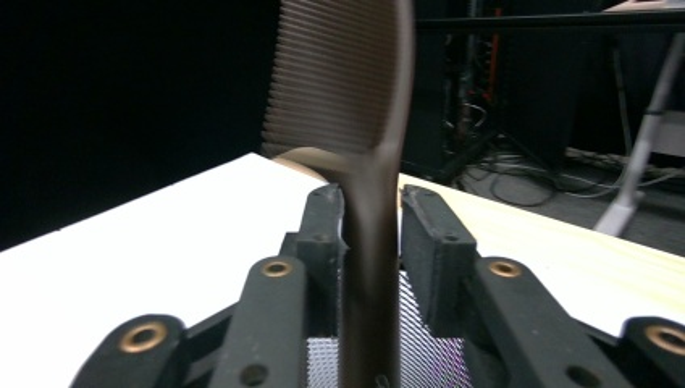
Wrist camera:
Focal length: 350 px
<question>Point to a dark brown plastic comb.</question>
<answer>column 356, row 122</answer>
